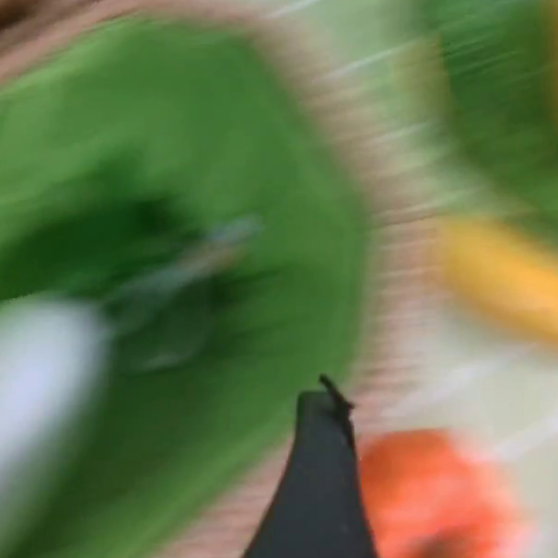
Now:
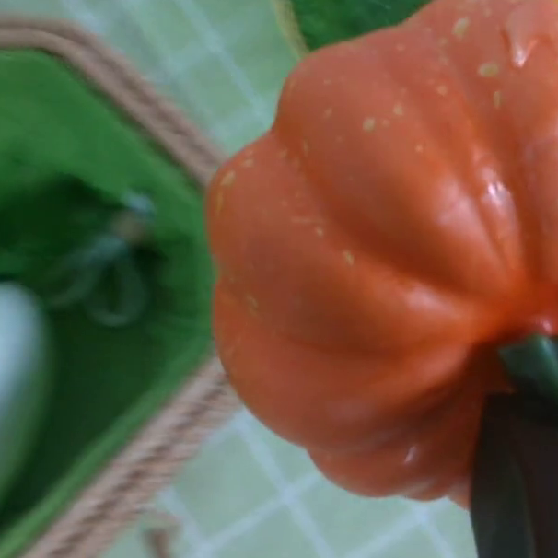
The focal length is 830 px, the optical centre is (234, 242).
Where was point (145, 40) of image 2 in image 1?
hidden
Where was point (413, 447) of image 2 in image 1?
moved
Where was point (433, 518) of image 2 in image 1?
out of view
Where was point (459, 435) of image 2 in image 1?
moved
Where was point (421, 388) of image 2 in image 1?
moved
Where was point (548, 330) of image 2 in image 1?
out of view
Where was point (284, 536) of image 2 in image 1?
out of view
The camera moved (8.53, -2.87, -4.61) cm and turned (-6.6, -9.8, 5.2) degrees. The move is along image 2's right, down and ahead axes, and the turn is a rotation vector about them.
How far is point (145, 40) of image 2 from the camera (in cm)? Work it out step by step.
Match in image 1: hidden, so can't triangulate
Depth ≈ 43.7 cm
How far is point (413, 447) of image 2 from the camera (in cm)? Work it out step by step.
Match in image 1: it moved, so can't triangulate
Depth ≈ 11.1 cm
